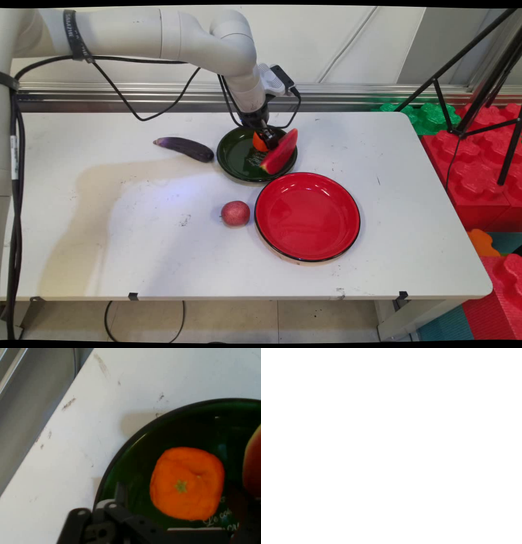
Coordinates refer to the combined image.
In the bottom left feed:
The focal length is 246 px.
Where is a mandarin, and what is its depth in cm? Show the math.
Position in the image: (188, 482)
Edges: (151, 474), (222, 492)
Span in pixels = sqrt((222 - 151)**2 + (492 - 474)**2) = 73 px
True span ~ 5.3 cm
Distance from the camera = focal length * true span / span in pixels = 246 * 5.3 / 73 = 17.9 cm
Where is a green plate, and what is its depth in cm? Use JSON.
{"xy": [130, 458], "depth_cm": 20.2}
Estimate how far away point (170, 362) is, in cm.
21.5
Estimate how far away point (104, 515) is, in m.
0.125
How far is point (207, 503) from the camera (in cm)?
18.2
